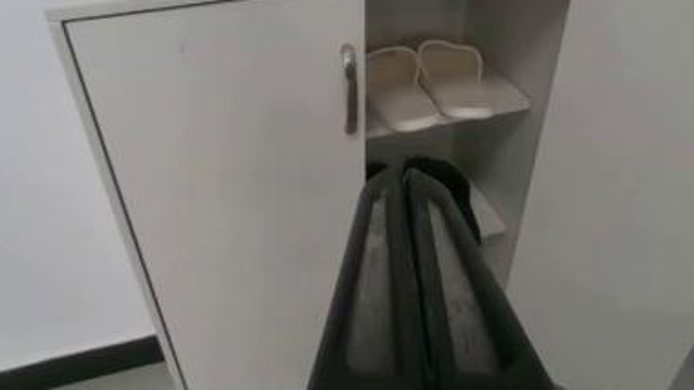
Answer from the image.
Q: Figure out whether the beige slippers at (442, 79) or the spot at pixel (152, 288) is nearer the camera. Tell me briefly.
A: Going with the spot at pixel (152, 288).
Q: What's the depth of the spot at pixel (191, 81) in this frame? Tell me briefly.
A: That's 51.3 cm.
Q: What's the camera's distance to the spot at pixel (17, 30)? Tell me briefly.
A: 72.1 cm from the camera.
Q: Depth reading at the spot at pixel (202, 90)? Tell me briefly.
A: That's 52.1 cm.
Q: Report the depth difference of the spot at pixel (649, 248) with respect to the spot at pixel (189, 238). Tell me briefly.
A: It's 10.3 cm farther away.
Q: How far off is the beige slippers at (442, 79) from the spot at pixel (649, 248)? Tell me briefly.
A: Roughly 32.3 cm in a straight line.
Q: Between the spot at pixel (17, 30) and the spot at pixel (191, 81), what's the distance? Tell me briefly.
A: About 34.6 cm, straight-line.
